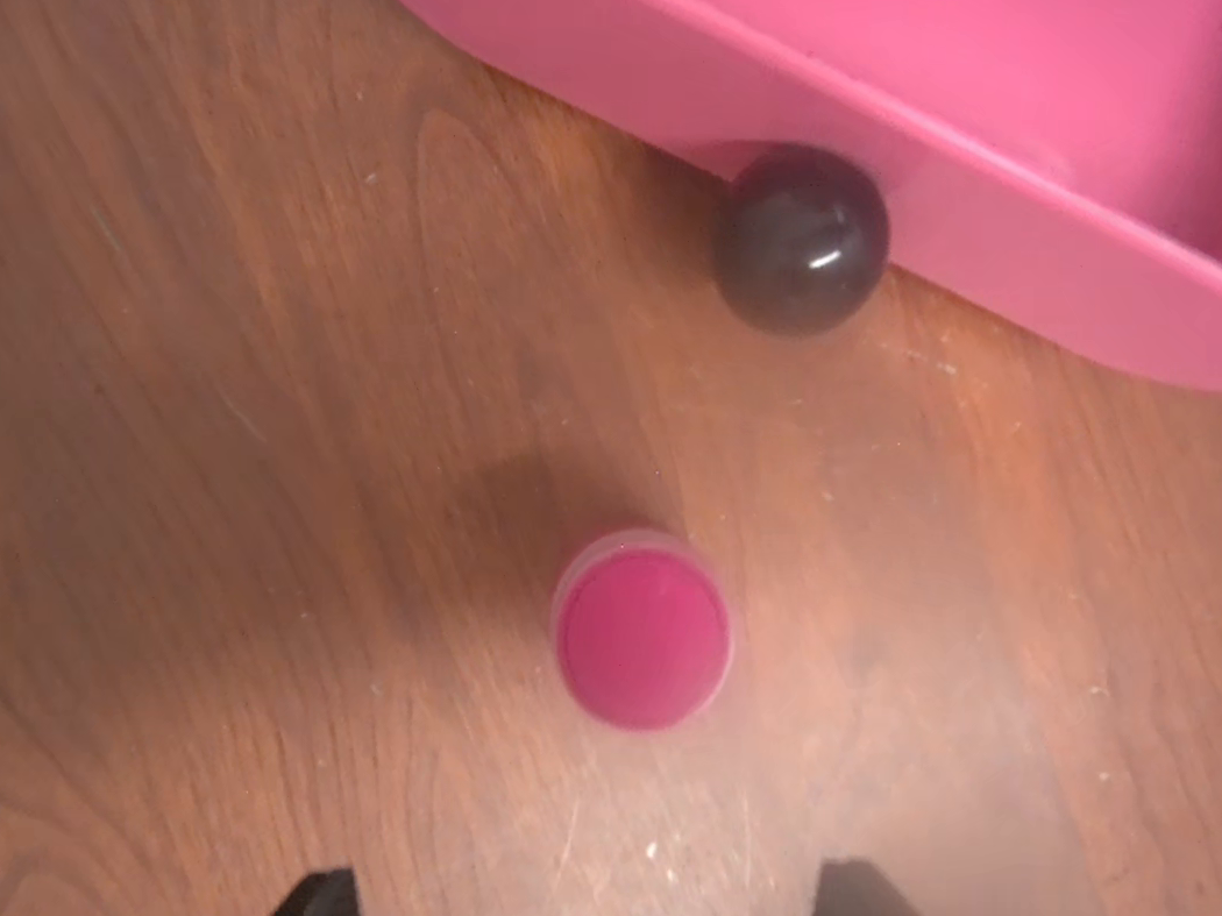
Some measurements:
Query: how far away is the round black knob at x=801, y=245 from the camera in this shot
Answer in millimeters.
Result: 134 mm
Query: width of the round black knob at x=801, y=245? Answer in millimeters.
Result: 29 mm
